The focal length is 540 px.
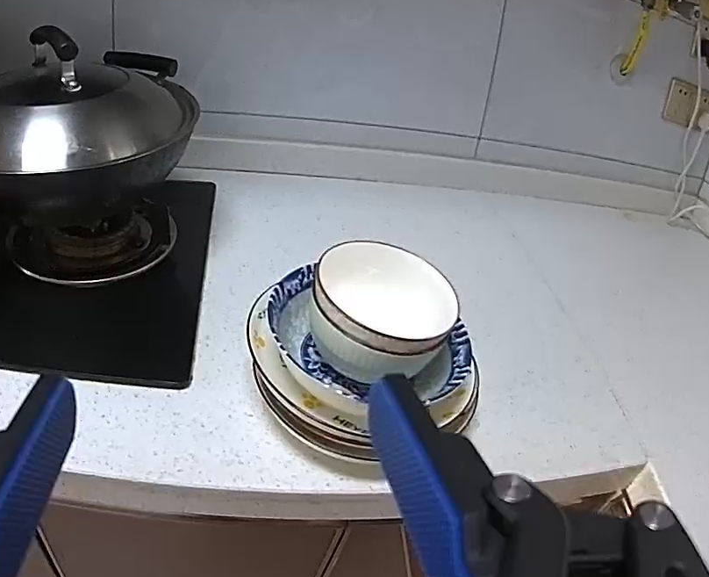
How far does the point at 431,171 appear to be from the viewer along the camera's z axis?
81.8 centimetres

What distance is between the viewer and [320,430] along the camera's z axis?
1.209ft

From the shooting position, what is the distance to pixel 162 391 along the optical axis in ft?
1.34

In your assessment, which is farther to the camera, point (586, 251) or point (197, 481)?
point (586, 251)

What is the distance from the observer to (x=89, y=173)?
0.39m

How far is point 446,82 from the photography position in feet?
2.46

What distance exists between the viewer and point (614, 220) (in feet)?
2.83

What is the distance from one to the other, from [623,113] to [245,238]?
2.266 feet

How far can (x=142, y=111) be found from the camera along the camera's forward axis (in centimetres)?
45.3

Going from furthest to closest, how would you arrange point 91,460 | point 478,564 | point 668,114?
point 668,114
point 91,460
point 478,564

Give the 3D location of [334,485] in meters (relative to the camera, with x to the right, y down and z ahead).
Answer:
(-0.009, 0.142, 0.372)

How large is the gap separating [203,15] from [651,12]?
27.11 inches

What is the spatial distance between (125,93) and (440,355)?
1.206ft

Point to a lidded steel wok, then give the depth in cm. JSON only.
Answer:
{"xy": [63, 139], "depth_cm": 39.2}

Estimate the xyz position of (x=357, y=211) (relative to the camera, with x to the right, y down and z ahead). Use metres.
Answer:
(0.005, -0.102, 0.716)

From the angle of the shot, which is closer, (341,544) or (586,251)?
(341,544)

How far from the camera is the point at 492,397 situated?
0.47 metres

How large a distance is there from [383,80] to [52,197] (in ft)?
1.66
